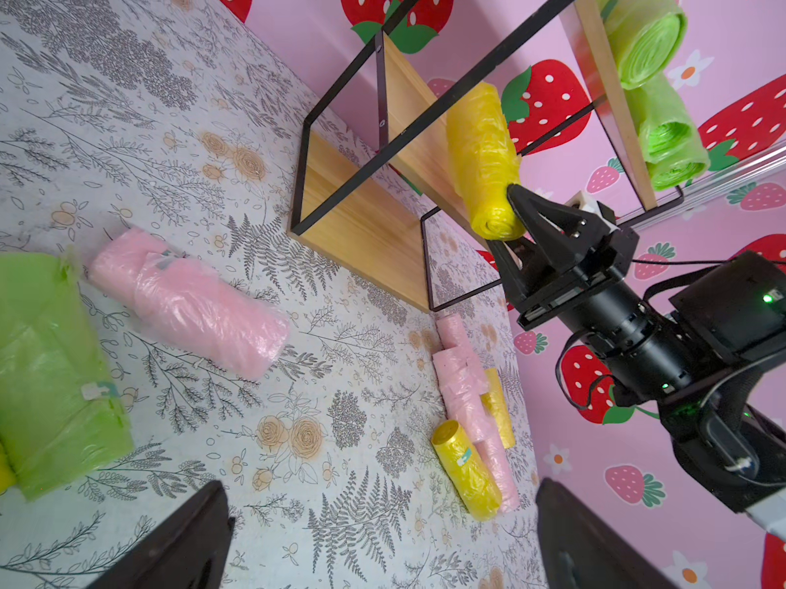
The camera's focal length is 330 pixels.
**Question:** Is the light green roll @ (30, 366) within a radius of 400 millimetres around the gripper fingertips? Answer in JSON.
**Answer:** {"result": true}

